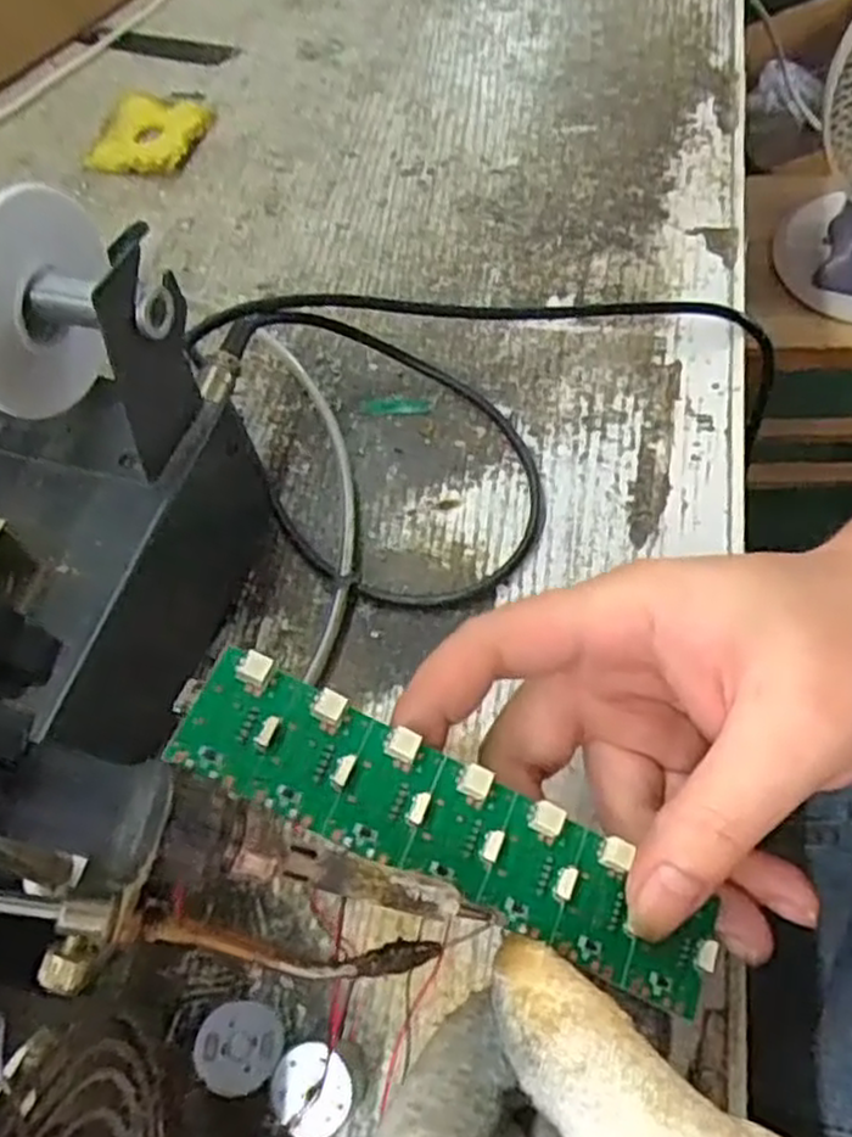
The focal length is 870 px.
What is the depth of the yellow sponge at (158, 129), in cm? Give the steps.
Endpoints: (85, 167), (214, 112)
True size ≈ 7.6 cm
Apparent size = √((214 - 85)² + (167 - 112)²) = 140 px
Depth = focal length · true size / apparent size = 870 · 7.6 / 140 = 47.2 cm
